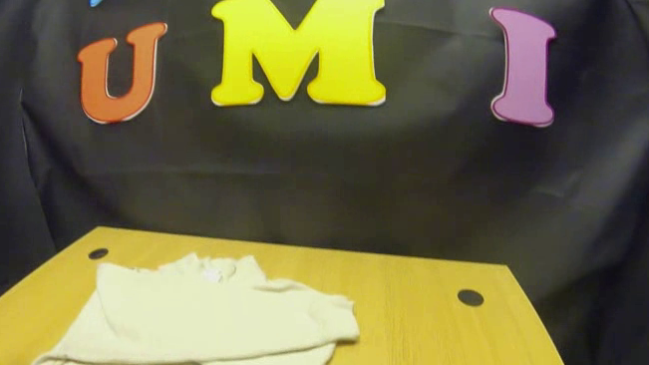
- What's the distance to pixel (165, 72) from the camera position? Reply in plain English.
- Close to 26.8 inches.
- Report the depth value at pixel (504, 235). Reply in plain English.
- The camera is 25.8 inches from pixel (504, 235).
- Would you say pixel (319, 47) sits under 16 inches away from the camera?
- No.
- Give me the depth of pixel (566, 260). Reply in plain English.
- Approximately 24.7 inches.
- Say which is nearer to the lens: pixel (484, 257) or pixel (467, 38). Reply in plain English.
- Pixel (467, 38) is closer.
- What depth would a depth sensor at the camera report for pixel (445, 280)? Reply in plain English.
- The camera is 23.9 inches from pixel (445, 280).
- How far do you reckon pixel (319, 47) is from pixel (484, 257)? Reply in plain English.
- Roughly 25.5 inches in a straight line.
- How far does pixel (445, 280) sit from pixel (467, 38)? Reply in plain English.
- Roughly 23.4 inches in a straight line.
